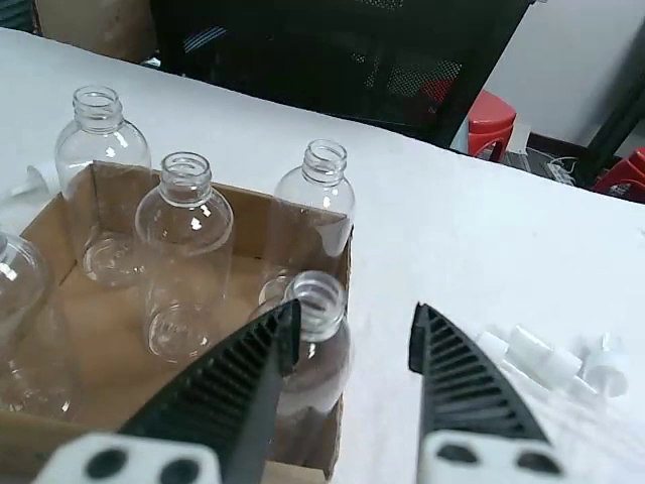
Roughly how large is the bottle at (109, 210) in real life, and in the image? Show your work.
Real span ≈ 12.0 cm
Edge pixels: (92, 86), (120, 286)
Apparent span = √((120 - 92)² + (286 - 86)²) = 202 px
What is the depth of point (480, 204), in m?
0.467
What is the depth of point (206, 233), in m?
0.215
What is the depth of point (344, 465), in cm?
24.4
